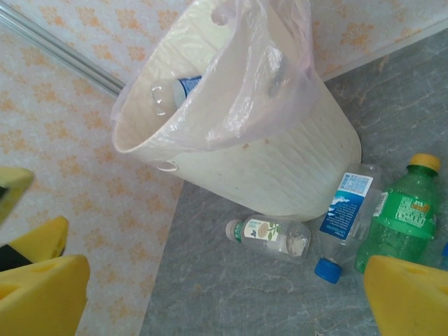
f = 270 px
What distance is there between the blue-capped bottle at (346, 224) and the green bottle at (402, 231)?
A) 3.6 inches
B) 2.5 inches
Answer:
B
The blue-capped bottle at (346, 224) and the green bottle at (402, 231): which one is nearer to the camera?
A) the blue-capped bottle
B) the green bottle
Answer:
B
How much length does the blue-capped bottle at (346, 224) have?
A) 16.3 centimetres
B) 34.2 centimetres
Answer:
A
